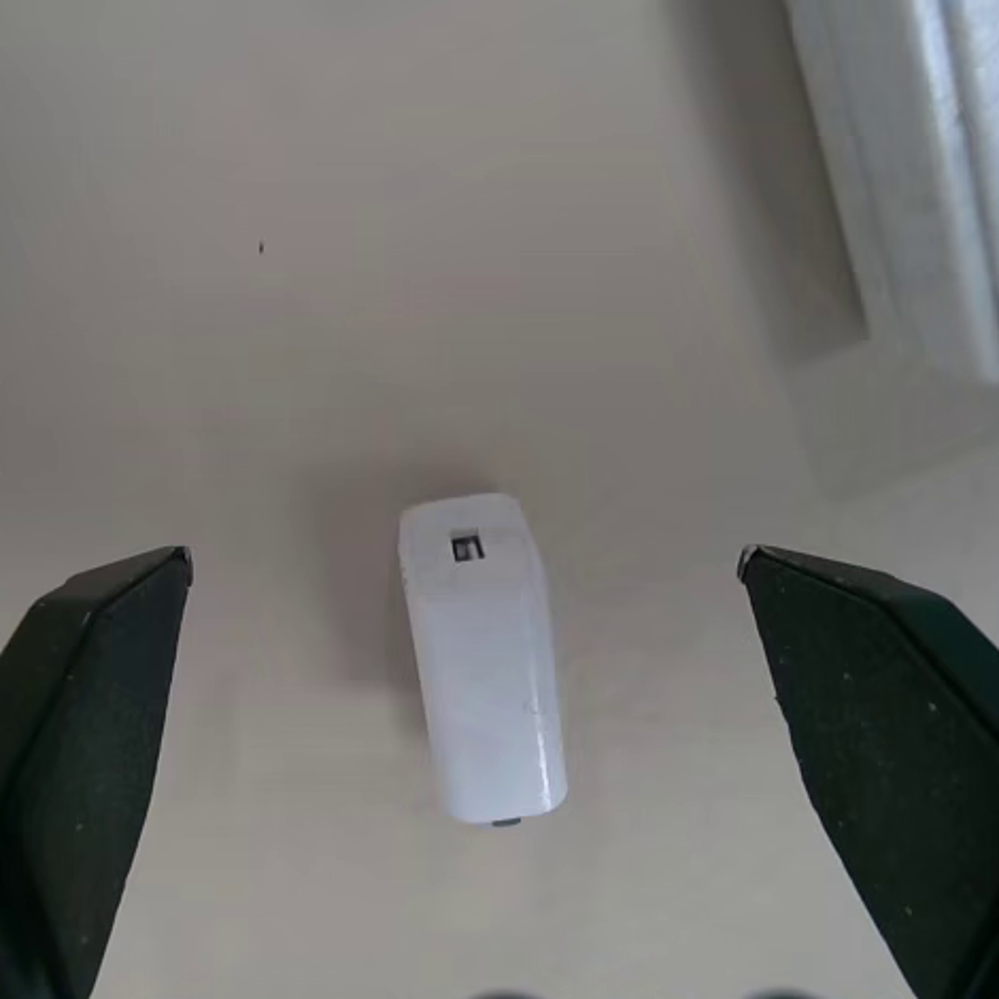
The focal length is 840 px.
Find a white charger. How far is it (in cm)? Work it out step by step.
Pixel: (485, 657)
Edges: (460, 498), (516, 820)
Size in pixels = √((516 − 460)² + (820 − 498)²) = 327 px
Actual size ≈ 5.7 cm
Distance from the camera = focal length × actual size ÷ size in pixels = 840 × 5.7 ÷ 327 = 14.6 cm
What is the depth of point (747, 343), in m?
0.156
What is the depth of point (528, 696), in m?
0.138
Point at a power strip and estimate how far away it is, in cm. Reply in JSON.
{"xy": [927, 171], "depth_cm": 11.1}
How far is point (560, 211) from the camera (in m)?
0.145
